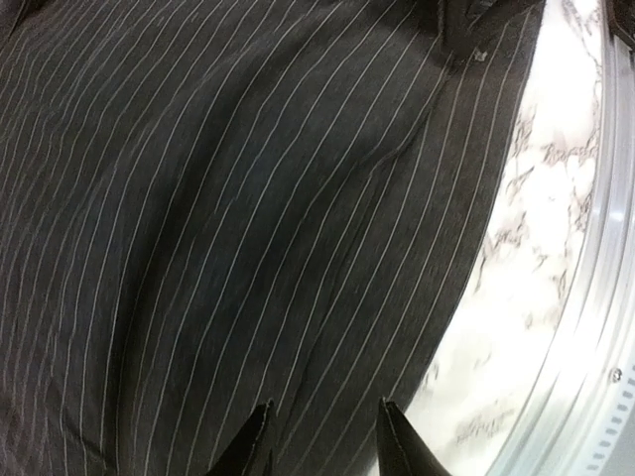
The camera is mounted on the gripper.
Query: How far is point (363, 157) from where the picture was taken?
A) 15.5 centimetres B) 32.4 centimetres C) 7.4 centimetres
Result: A)
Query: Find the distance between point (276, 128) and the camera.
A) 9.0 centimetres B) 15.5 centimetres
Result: B)
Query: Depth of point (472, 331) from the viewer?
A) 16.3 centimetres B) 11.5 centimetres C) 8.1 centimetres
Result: A)
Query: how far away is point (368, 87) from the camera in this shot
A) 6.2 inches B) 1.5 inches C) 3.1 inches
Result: A)
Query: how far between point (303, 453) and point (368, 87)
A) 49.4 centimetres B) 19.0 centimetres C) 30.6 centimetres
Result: B)
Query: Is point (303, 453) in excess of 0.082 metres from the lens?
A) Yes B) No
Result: A)
